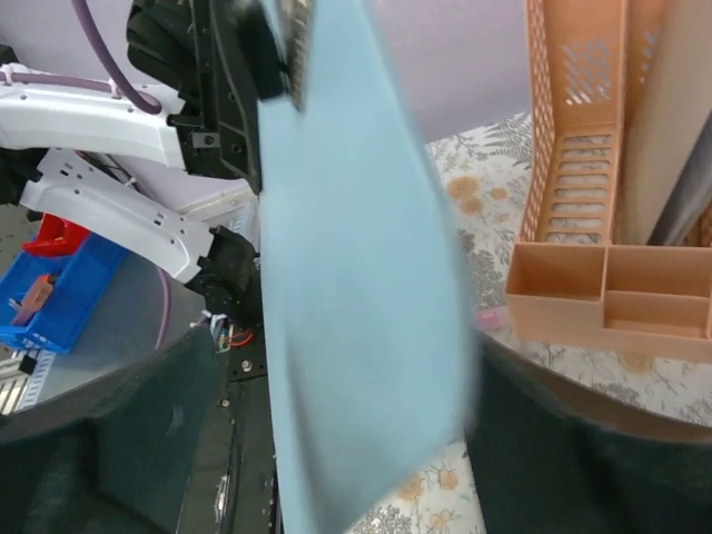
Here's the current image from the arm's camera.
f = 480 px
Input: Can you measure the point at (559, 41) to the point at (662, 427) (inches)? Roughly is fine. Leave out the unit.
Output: 24
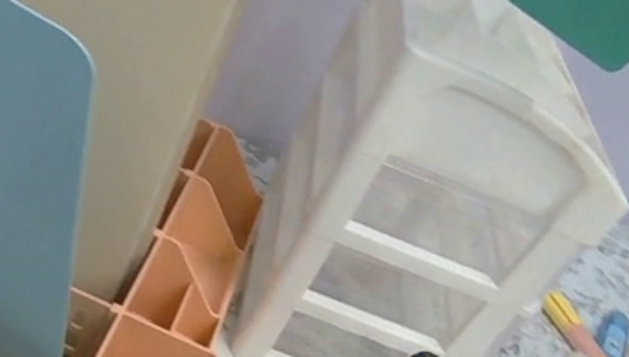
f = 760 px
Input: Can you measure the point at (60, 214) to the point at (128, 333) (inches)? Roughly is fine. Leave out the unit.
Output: 7
